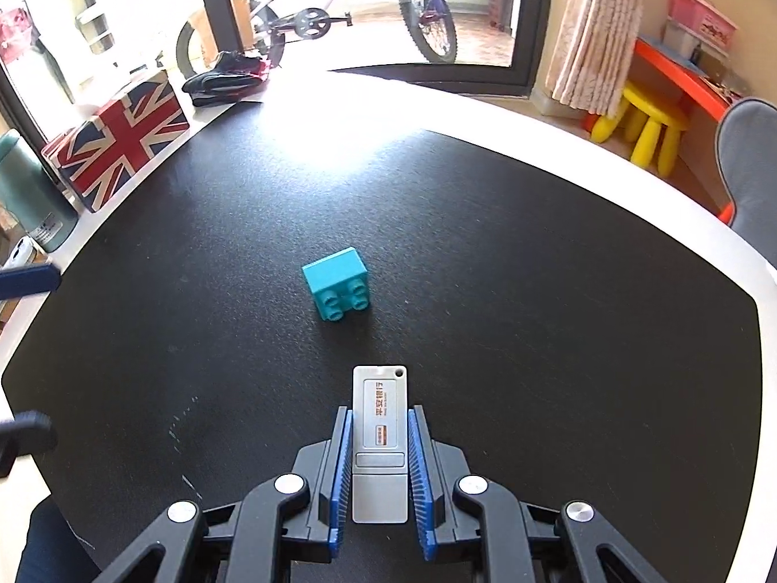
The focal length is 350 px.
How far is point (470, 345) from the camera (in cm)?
19.5
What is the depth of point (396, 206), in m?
0.247
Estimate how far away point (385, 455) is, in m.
0.114
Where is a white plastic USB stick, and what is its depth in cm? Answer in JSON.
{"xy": [378, 388], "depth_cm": 12.3}
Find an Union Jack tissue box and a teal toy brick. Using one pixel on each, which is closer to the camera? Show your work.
Union Jack tissue box: at (98, 155), depth ≈ 25.7 cm
Teal toy brick: at (337, 279), depth ≈ 18.1 cm
Compare the depths: 18.1 < 25.7
Closer to the camera: teal toy brick
